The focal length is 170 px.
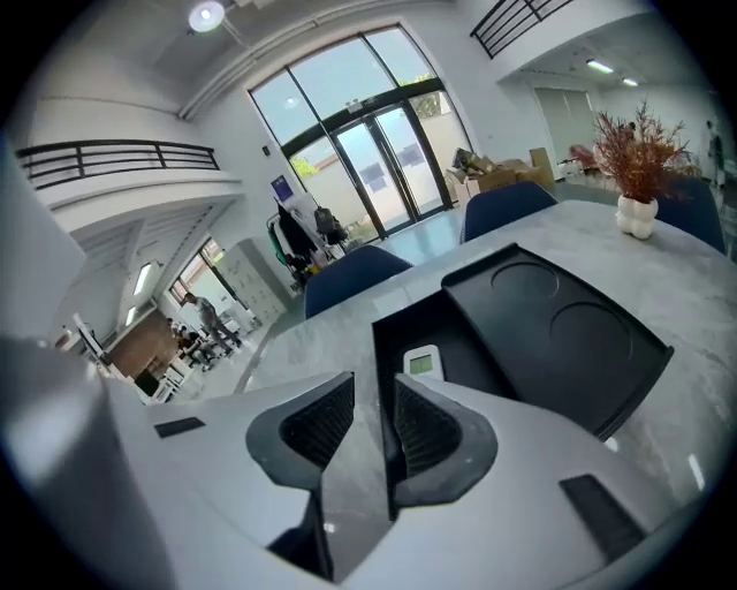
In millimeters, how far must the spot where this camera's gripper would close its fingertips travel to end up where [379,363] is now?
119

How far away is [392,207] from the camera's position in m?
3.403

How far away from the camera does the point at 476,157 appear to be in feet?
7.435

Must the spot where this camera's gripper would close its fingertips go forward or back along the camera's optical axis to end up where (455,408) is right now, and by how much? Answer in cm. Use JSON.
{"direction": "back", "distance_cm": 4.5}

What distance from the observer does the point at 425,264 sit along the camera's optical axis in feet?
1.536

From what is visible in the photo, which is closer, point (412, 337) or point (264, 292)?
point (412, 337)

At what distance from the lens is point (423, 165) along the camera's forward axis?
9.674ft

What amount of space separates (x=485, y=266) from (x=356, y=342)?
269mm

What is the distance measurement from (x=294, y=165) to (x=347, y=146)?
1.097m

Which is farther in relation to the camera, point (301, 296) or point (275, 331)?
point (301, 296)

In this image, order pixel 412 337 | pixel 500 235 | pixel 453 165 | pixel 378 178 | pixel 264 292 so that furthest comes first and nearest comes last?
pixel 264 292 → pixel 378 178 → pixel 453 165 → pixel 500 235 → pixel 412 337

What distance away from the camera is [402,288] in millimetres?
426

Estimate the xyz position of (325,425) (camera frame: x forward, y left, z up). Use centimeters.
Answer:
(7.7, 2.3, -7.1)

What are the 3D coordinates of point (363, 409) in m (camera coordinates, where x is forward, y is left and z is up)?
(0.217, 0.009, -0.167)

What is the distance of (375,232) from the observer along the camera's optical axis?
11.889 ft

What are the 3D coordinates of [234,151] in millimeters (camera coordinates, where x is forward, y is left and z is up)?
(2379, 2702, 2790)

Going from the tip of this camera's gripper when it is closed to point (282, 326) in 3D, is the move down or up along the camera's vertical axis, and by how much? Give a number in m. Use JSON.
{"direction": "down", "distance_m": 0.652}

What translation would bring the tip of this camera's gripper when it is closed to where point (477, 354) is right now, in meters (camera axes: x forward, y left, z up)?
(0.091, -0.146, -0.029)

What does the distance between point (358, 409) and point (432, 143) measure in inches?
162.48

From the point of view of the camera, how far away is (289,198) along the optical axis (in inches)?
117.22

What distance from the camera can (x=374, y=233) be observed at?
3.638 meters

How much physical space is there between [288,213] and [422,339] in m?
2.956

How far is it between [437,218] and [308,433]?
12.929ft

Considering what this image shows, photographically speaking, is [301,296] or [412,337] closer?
[412,337]

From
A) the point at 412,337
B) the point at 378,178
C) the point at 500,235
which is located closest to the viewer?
the point at 412,337

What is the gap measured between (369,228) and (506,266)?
3.623m

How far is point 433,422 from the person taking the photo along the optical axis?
0.066 meters
